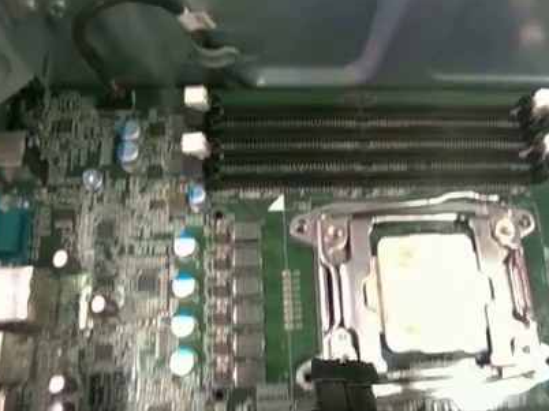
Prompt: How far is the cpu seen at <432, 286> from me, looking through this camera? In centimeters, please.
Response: Estimated at 20.6 centimetres.

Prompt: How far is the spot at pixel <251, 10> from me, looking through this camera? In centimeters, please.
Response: Its depth is about 19.3 centimetres.

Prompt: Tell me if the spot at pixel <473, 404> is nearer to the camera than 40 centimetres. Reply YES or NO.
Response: YES

